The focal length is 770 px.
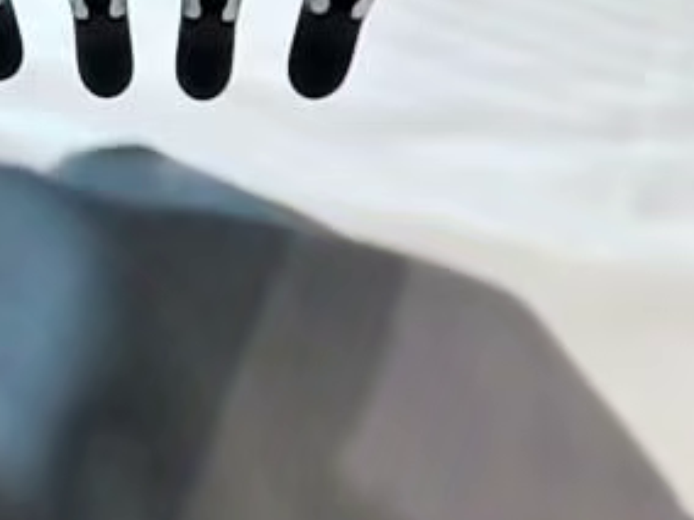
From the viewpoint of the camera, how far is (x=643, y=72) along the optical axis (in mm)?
553

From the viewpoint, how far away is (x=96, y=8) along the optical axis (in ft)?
0.519

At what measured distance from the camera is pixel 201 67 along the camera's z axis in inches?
7.11

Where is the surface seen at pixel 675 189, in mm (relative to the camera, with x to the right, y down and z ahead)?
(165, -39, 462)

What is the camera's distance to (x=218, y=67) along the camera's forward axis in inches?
7.18

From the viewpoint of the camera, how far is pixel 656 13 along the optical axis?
2.056 ft

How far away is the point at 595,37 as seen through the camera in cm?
57.1

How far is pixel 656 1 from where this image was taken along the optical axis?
64.3cm

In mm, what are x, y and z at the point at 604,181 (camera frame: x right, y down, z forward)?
(129, -43, 452)

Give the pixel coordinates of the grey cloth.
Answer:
(201,469)

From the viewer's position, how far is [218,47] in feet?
0.582
